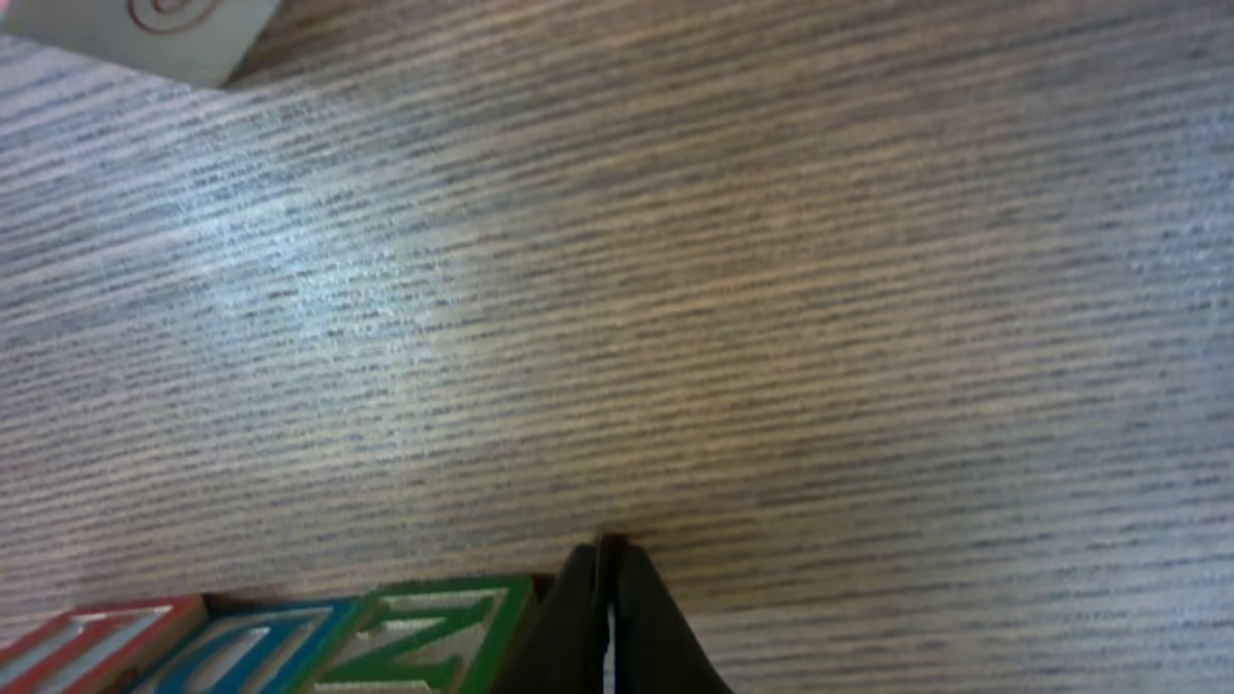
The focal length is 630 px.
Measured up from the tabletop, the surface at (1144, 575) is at 0mm.
